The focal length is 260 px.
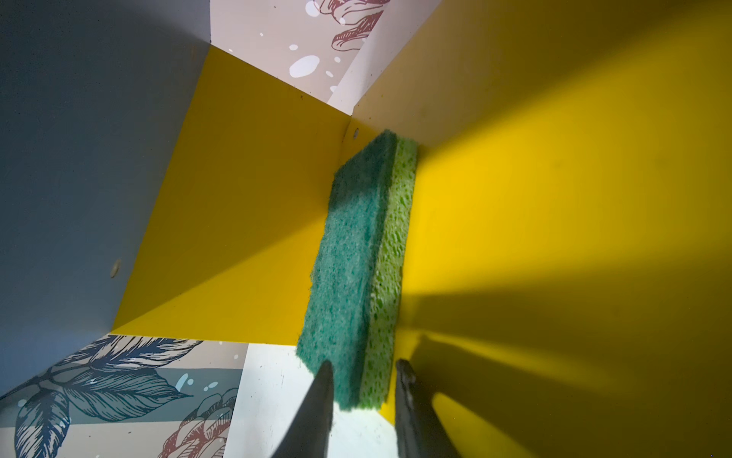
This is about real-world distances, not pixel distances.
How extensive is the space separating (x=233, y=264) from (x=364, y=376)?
132 mm

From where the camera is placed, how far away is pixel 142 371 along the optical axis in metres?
0.47

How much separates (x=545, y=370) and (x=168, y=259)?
20.5 centimetres

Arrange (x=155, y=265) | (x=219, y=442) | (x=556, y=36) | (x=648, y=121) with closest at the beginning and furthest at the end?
(x=648, y=121) → (x=556, y=36) → (x=155, y=265) → (x=219, y=442)

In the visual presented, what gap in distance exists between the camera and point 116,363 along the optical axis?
1.510 ft

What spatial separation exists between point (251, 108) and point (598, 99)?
21.2cm

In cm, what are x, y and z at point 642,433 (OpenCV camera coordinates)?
(5.1, 3.5, 4.6)

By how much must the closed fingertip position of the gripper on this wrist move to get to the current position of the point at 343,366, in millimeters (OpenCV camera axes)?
(-9, 3, 11)

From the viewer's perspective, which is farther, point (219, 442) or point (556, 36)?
point (219, 442)

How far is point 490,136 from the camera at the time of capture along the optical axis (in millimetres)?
89

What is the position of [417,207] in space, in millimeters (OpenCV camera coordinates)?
(24, -8, 118)

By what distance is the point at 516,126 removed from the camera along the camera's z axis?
8.1cm

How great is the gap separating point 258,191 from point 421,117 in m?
0.13

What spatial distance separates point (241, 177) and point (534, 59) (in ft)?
0.61

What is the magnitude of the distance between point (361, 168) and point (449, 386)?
10.0 centimetres

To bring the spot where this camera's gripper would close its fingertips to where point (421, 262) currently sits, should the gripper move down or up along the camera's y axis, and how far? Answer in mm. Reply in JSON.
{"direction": "up", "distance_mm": 37}

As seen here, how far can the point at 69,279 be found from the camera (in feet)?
0.32

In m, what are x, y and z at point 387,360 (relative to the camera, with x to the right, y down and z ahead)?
(0.010, 0.051, 0.105)

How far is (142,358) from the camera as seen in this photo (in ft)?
1.57

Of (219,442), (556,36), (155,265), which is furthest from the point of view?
(219,442)

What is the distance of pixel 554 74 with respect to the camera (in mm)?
74

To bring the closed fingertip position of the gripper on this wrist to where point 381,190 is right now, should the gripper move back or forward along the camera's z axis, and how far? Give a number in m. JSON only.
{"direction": "forward", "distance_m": 0.022}

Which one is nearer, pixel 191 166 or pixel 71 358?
pixel 191 166

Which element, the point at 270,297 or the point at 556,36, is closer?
the point at 556,36

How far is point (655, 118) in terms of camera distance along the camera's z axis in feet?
0.17

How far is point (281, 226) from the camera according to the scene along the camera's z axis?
0.21m

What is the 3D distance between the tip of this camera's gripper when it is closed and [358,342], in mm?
11
